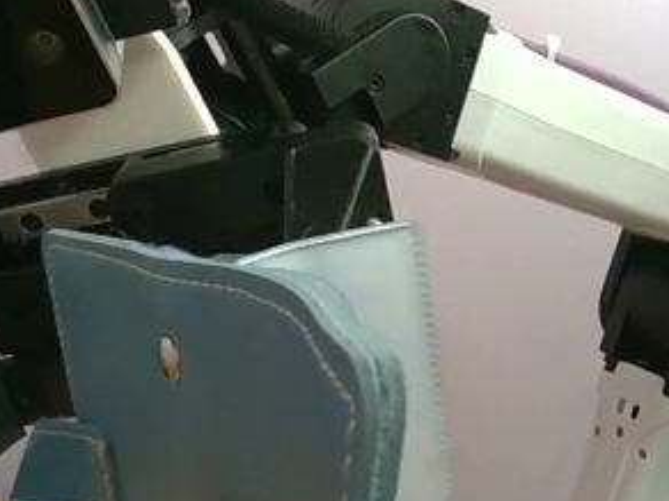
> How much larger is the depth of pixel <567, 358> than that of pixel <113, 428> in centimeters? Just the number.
63
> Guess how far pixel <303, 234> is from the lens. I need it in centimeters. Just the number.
21
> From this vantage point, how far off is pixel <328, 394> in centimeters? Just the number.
9
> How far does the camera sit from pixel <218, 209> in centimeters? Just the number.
23
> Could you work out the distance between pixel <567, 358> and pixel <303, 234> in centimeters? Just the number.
64
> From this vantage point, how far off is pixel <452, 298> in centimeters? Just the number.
82
